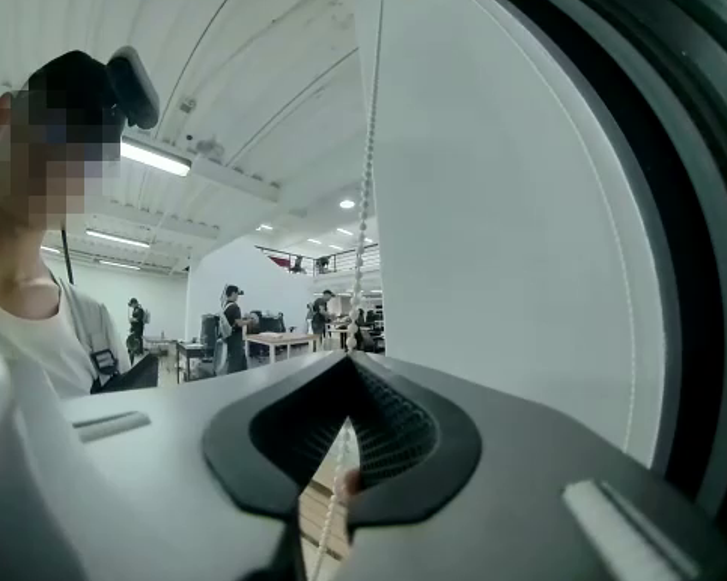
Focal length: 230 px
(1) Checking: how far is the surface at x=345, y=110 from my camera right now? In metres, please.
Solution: 1.28 m
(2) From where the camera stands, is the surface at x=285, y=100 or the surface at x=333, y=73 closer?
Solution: The surface at x=333, y=73
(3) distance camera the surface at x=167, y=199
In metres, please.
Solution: 2.17 m
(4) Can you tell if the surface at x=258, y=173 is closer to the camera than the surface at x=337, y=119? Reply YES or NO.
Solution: NO
